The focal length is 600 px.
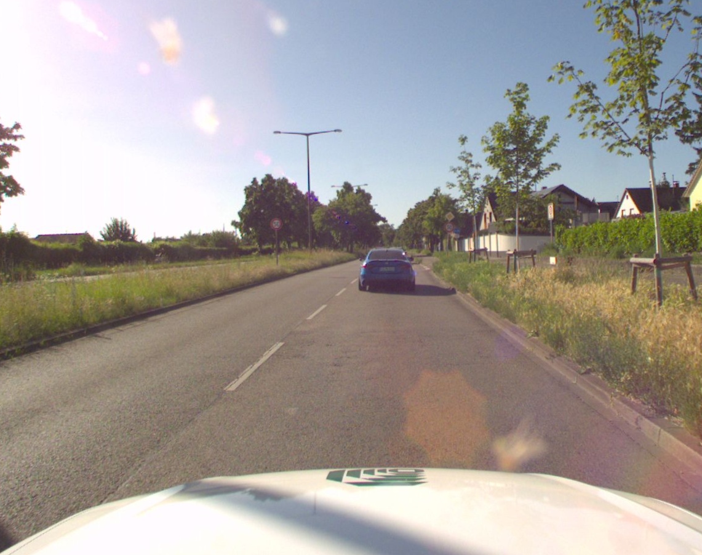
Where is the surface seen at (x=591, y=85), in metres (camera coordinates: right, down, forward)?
(3.66, -2.86, 8.76)

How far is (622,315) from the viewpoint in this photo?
295 inches

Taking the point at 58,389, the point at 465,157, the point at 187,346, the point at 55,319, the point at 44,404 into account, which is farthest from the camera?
the point at 465,157

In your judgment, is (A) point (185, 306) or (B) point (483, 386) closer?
(B) point (483, 386)

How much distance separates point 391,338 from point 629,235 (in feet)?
58.9

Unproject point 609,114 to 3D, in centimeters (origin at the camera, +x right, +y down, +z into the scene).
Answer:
(404, -251, 904)

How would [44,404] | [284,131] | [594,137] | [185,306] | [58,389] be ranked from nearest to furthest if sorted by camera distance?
[44,404] < [58,389] < [594,137] < [185,306] < [284,131]

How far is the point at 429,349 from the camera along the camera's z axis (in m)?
8.81

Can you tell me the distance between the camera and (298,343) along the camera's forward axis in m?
9.56

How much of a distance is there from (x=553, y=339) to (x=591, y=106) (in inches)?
143

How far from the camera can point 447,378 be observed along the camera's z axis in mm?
6910

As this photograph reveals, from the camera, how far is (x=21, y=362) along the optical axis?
8.44 metres

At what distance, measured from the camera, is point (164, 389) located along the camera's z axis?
653 cm

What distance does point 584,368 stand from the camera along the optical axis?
6.66m

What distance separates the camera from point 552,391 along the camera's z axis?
6255mm

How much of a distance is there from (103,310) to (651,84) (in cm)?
1071

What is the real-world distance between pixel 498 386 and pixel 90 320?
8.42 metres

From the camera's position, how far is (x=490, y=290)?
1417cm

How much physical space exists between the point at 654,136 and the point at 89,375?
8.06 metres

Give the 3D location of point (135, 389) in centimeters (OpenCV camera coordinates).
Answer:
(-232, 118, 662)

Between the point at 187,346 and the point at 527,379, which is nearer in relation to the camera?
the point at 527,379

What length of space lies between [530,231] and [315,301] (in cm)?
3297

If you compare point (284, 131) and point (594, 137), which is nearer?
point (594, 137)
